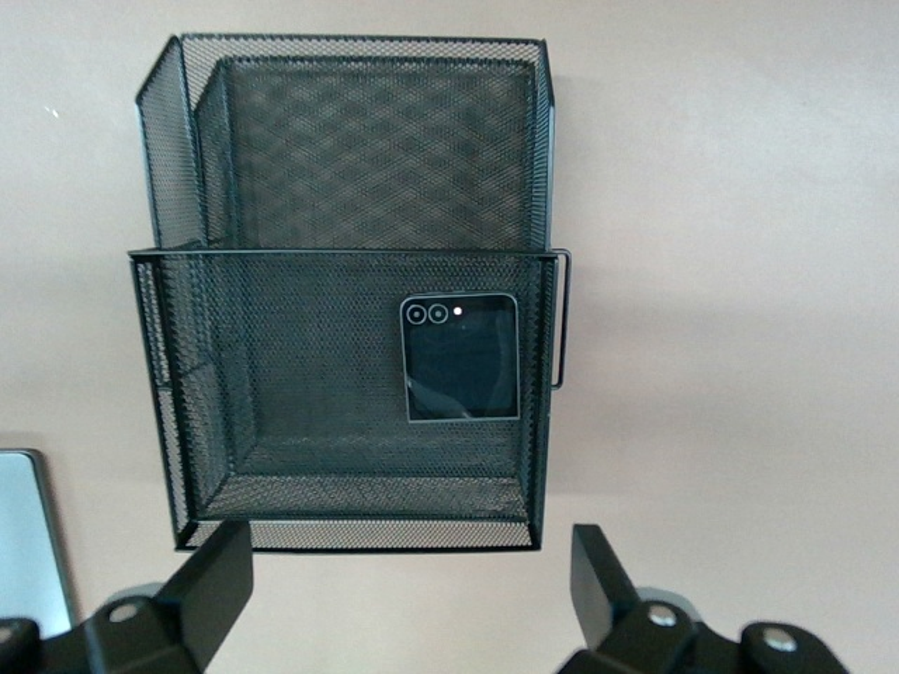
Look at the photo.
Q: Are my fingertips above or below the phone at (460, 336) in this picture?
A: below
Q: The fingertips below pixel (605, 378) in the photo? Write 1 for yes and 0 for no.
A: 1
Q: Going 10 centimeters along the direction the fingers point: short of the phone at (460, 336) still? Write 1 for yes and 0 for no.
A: 1
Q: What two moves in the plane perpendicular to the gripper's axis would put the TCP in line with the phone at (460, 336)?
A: right: 17 millimeters, then up: 41 millimeters
